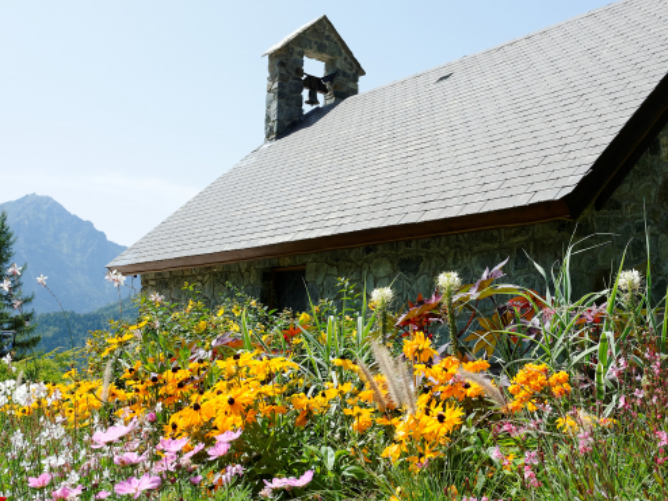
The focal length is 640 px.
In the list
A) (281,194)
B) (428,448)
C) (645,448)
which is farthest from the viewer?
(281,194)

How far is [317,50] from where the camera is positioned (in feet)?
47.2

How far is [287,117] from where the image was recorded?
1415 centimetres

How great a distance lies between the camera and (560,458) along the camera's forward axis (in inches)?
72.8

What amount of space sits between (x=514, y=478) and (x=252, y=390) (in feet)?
3.56

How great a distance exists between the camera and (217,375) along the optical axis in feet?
12.6

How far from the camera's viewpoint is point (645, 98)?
5542 millimetres

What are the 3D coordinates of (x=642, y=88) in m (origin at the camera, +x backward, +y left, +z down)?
(-5.81, -2.95, -1.55)

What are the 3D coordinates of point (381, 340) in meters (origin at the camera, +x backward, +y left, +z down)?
(-3.42, -0.26, 0.48)

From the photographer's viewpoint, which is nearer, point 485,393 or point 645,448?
point 645,448

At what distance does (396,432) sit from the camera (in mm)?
2338

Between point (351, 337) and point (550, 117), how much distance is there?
153 inches

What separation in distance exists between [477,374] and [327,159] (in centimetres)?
803

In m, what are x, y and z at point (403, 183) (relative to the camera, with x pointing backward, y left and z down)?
(-7.26, -0.79, -0.77)

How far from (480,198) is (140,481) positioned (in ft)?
14.3

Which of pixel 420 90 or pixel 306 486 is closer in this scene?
pixel 306 486

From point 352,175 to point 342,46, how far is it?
6.96 m

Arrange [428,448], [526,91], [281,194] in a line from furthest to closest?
[281,194] → [526,91] → [428,448]

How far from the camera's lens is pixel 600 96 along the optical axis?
6.35 meters

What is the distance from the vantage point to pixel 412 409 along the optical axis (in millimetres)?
2373

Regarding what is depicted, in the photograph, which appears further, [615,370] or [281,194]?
[281,194]

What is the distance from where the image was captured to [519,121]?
280 inches

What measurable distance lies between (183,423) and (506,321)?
223cm
